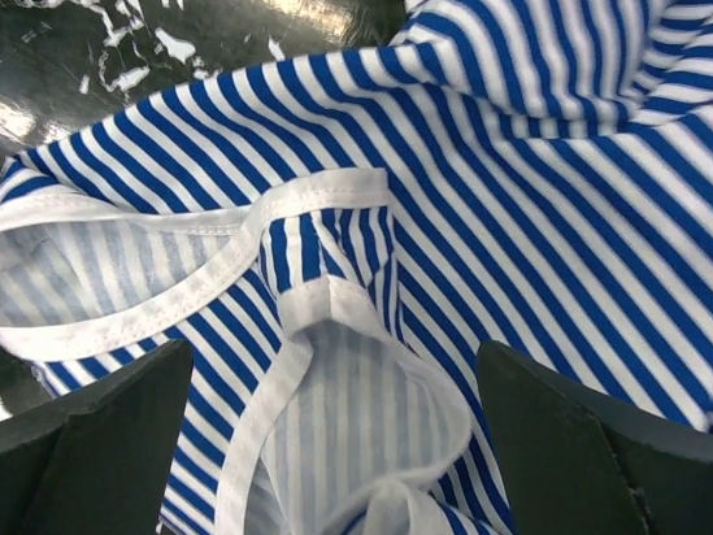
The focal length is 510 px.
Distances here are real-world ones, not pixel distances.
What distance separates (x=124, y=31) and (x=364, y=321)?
136 millimetres

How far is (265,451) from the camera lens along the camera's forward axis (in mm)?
182

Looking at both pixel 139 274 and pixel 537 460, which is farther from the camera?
pixel 139 274

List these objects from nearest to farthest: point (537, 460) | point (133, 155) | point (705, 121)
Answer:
point (537, 460) < point (705, 121) < point (133, 155)

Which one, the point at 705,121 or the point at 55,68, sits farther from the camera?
the point at 55,68

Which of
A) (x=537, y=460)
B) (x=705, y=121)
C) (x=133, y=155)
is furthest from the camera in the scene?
(x=133, y=155)

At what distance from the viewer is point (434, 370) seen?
163 millimetres

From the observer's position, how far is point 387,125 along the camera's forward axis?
174mm

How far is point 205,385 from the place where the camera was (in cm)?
18.4

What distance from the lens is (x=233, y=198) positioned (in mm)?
185

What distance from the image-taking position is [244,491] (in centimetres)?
18.5

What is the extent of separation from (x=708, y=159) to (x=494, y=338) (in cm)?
8.8

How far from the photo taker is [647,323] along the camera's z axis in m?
0.164

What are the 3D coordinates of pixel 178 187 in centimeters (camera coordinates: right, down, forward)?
(-6.5, -2.9, 18.3)

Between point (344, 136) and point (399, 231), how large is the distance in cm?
4.2

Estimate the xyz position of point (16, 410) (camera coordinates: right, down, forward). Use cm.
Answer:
(-13.6, 5.7, 19.5)

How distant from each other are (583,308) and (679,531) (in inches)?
4.76

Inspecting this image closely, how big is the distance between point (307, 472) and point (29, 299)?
0.395 ft

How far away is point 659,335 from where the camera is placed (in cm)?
16.3

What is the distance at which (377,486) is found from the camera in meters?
0.164

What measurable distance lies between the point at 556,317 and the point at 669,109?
7.4cm

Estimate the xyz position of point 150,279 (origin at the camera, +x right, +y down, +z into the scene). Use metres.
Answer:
(-0.075, 0.005, 0.181)

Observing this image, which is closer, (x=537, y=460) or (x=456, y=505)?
(x=537, y=460)
